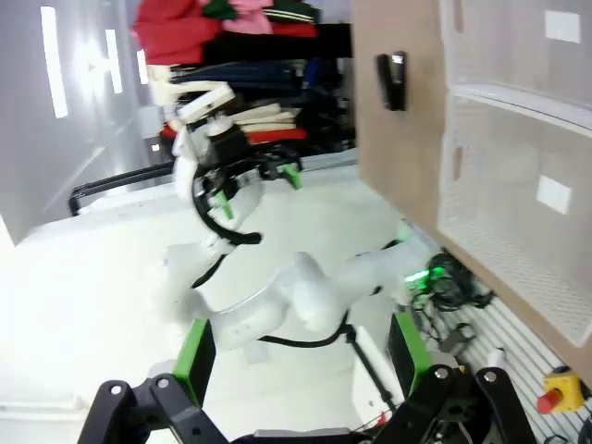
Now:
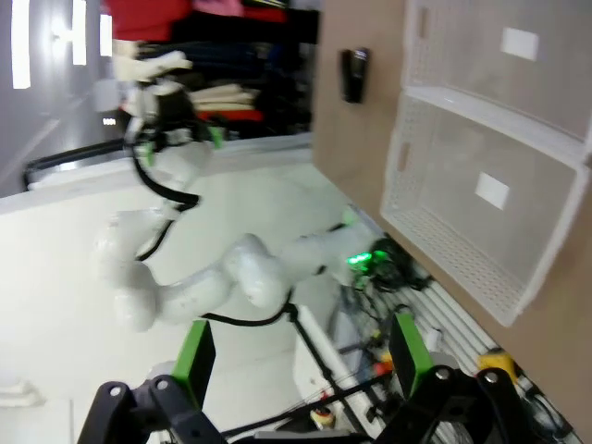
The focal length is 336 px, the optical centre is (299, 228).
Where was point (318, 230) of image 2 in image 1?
[373, 248]
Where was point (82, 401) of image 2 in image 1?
hidden
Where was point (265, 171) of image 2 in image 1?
[314, 190]
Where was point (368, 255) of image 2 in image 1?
[425, 272]
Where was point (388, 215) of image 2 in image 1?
[445, 228]
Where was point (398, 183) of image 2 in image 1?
[452, 194]
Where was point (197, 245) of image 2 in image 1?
[249, 268]
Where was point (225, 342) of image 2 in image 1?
[282, 363]
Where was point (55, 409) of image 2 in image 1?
hidden
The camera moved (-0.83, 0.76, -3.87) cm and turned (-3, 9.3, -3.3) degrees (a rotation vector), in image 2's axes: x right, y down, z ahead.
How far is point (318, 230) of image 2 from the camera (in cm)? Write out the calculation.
In image 1: (373, 248)
Lens distortion: small
Without the rotation = (373, 248) rotated by (3, -9.3, 3.3) degrees = (317, 233)
Shift in y = 233 - 230 = 3 px, too small to triangulate
Estimated depth ~ 206.8 cm
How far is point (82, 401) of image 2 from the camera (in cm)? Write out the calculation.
In image 1: hidden, so can't triangulate
Estimated depth ~ 212.6 cm
